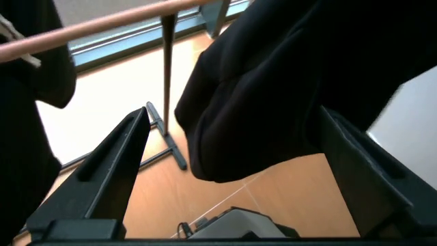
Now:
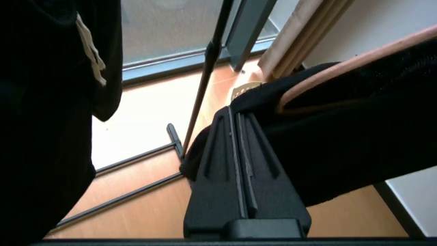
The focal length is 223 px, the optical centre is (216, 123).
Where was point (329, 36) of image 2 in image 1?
out of view
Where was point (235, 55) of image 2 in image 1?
[210, 21]
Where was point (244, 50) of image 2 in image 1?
[219, 15]
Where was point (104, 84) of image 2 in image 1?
[38, 65]
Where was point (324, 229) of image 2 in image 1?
[314, 188]
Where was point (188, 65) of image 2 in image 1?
[161, 36]
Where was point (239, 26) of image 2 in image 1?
out of view
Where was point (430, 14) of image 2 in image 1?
out of view
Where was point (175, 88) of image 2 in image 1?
[150, 63]
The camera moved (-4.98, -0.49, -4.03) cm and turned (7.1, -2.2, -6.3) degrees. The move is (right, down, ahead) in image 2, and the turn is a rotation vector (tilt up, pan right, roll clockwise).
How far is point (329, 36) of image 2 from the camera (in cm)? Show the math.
Same point in image 1: out of view, so can't triangulate
Estimated depth ~ 123.6 cm
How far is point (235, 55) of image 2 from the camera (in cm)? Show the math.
Same point in image 1: (210, 21)
Lens distortion: small
Corrected for the turn = (210, 21) rotated by (-7.1, 2.2, 6.3) degrees = (228, 53)
Disparity in x = 228 - 235 = -7 px, too small to triangulate
Estimated depth ~ 149.3 cm
